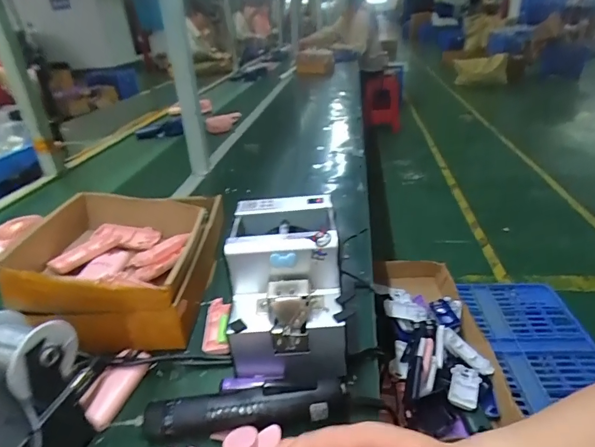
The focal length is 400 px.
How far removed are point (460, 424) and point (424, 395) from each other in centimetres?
7.3

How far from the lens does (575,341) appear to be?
2.897 ft

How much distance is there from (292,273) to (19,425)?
27.9cm

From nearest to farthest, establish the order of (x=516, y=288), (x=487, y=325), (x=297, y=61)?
1. (x=487, y=325)
2. (x=516, y=288)
3. (x=297, y=61)

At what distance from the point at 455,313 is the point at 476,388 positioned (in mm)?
205

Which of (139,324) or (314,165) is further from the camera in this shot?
(314,165)

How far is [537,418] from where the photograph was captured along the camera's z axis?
324 millimetres

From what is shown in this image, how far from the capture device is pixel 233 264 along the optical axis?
17.30 inches

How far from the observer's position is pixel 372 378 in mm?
472

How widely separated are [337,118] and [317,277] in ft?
3.87

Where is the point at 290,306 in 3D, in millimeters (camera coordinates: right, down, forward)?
(-8, 86, 412)

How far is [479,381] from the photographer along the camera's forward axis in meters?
0.77

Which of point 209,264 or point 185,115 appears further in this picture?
point 185,115

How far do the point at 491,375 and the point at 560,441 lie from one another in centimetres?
54.9

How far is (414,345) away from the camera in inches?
34.01

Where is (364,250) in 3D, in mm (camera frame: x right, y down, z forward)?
(115, 47, 684)

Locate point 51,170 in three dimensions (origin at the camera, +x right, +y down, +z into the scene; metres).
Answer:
(-0.657, -0.142, 1.057)

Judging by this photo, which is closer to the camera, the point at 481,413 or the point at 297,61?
the point at 481,413

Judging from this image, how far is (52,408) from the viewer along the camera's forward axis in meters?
0.34

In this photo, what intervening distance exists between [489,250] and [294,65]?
159.9 centimetres

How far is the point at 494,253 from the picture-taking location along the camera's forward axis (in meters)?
1.86

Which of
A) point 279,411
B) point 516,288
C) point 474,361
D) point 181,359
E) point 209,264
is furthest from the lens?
point 516,288

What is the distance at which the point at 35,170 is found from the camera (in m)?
1.05
